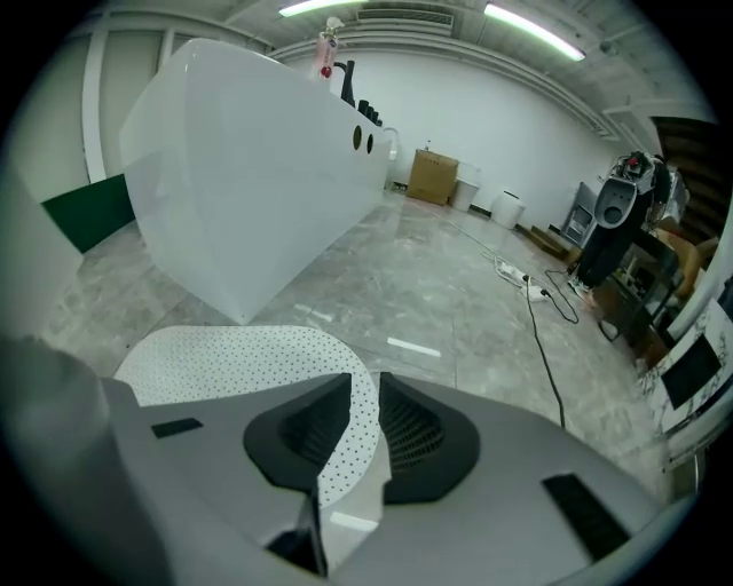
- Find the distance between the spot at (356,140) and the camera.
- 626 mm
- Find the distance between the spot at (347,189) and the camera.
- 741 mm
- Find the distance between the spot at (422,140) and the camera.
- 2270 mm
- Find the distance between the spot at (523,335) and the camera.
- 510 mm
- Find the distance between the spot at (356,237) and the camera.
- 877 mm
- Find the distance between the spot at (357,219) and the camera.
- 1042 mm
